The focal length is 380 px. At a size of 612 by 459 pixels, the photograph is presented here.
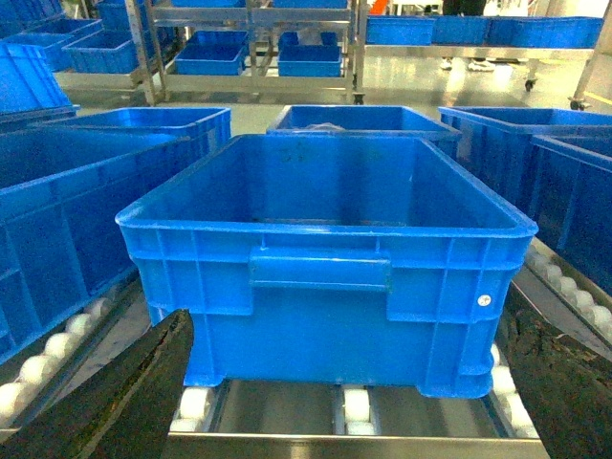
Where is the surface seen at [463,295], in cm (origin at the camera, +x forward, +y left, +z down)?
(29.2, -11.5, 4.5)

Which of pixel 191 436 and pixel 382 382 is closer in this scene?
pixel 191 436

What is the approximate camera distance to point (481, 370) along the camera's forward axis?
0.317 m

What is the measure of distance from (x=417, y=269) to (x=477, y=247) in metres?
0.045

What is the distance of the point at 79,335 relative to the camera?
42.6 centimetres

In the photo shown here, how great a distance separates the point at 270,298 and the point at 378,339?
0.096 m

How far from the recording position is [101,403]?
0.066 metres

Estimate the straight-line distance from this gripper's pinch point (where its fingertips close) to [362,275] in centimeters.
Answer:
17.4

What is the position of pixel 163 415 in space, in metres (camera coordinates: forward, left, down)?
(0.084, 0.033, 0.040)

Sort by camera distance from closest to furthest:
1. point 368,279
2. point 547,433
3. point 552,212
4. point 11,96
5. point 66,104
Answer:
point 547,433 < point 368,279 < point 552,212 < point 11,96 < point 66,104

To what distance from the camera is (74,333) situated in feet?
1.395

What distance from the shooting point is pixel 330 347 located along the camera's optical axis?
0.322 m

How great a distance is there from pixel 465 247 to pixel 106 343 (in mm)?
338

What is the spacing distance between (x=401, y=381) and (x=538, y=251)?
1.550 ft

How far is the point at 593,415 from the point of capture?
73mm

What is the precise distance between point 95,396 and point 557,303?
1.708 feet

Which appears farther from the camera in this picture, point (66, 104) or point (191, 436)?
point (66, 104)

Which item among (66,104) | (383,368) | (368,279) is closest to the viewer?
(368,279)

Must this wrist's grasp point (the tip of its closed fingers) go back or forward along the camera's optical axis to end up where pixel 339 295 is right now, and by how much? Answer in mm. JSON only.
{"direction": "forward", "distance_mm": 194}

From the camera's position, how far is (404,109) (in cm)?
105.3

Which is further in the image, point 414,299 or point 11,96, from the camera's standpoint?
point 11,96

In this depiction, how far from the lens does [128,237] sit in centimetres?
28.7

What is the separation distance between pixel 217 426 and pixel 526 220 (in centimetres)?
30.1

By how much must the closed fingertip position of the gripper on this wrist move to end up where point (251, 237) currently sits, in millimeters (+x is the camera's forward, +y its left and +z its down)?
(176, 54, -23)

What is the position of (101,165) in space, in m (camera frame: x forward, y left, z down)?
(0.442, 0.246, -0.084)

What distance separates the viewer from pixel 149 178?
53.9 centimetres

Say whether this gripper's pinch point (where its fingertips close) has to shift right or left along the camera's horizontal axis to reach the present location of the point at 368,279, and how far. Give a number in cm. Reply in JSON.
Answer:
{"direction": "right", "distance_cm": 3.1}
